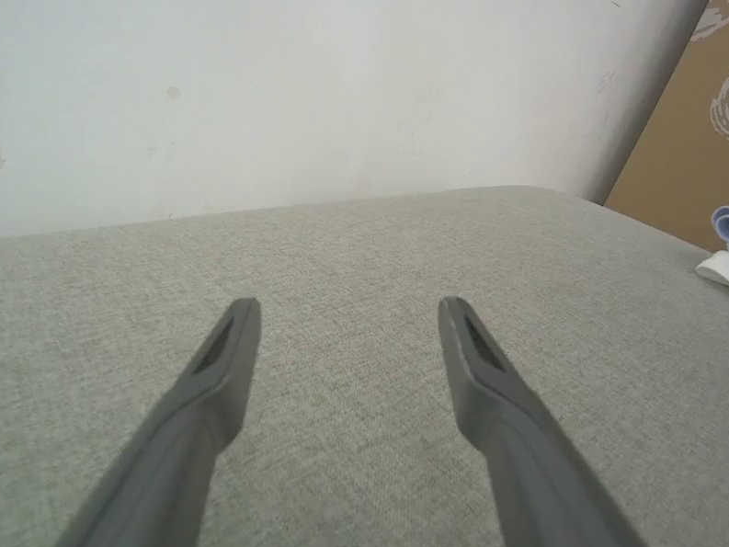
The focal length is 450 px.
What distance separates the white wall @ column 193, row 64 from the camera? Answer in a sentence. The camera is 362 millimetres from the white wall @ column 193, row 64.
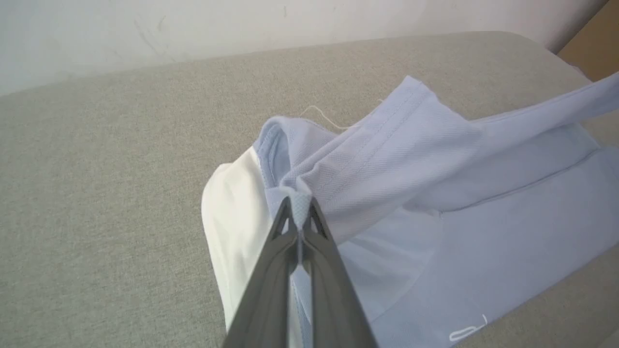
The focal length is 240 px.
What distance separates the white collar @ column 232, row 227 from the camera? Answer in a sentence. The camera is 193 millimetres from the white collar @ column 232, row 227.
